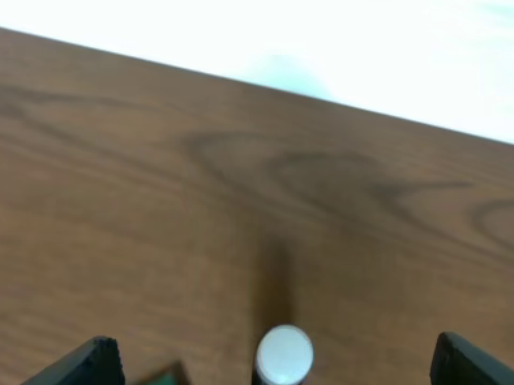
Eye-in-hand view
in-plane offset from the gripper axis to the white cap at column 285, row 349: Right by 1 centimeter, then down by 10 centimeters.
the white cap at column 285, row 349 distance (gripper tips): 14 centimeters.
